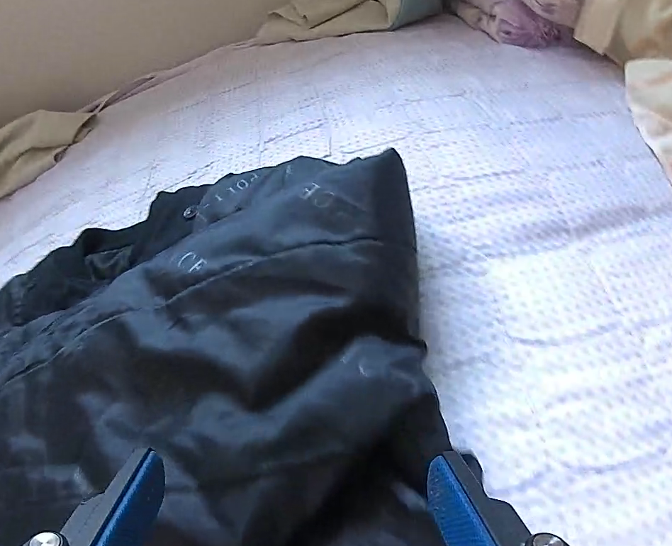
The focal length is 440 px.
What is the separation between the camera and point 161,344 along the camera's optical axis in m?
0.189

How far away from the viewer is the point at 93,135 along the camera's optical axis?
2.243ft

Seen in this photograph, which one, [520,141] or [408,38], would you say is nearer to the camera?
[520,141]

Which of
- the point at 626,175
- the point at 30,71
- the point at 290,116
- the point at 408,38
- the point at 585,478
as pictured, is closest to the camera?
the point at 585,478

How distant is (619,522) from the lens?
139 mm

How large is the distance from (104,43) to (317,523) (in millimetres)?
928

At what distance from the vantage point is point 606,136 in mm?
318

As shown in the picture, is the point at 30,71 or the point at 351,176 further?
the point at 30,71

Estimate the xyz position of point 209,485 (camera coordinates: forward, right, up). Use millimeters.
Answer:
(156, -50, -85)

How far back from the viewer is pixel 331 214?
0.217m

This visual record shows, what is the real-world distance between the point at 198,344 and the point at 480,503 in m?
0.139

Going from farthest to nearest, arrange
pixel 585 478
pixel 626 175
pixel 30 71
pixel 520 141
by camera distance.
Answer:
pixel 30 71
pixel 520 141
pixel 626 175
pixel 585 478

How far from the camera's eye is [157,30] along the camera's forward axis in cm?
73.1

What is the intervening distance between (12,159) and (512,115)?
0.874 m

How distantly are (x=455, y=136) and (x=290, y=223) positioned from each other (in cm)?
21.2

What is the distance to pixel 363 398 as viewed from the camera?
16.6 centimetres

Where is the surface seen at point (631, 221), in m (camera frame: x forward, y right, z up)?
(0.254, 0.206, 0.044)

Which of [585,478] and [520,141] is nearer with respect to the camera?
[585,478]

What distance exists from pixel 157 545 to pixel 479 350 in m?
0.187

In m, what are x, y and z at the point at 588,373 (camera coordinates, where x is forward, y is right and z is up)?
(0.193, 0.131, -0.045)

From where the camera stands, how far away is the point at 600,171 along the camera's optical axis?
0.954ft

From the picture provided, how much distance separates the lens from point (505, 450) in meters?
0.182

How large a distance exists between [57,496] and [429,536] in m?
0.185
